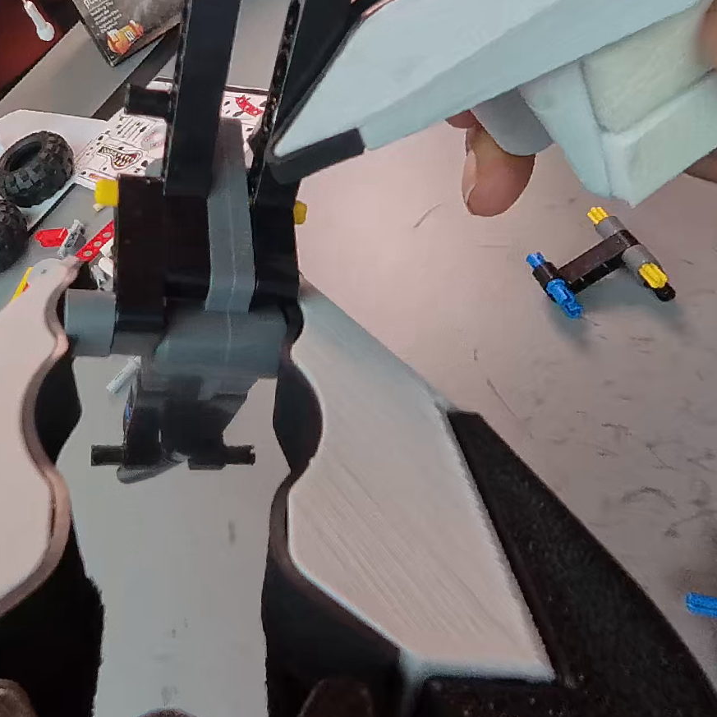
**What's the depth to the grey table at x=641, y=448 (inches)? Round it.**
Along the camera's viewing axis, the grey table at x=641, y=448 is 9 in out.

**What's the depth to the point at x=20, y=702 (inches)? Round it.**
Along the camera's viewing axis, the point at x=20, y=702 is 2 in out.

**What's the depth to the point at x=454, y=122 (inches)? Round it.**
Along the camera's viewing axis, the point at x=454, y=122 is 7 in out.

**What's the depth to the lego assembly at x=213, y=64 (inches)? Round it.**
Along the camera's viewing axis, the lego assembly at x=213, y=64 is 4 in out.

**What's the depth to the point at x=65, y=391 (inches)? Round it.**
Along the camera's viewing axis, the point at x=65, y=391 is 4 in out.

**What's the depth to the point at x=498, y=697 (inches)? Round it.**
Along the camera's viewing axis, the point at x=498, y=697 is 3 in out.

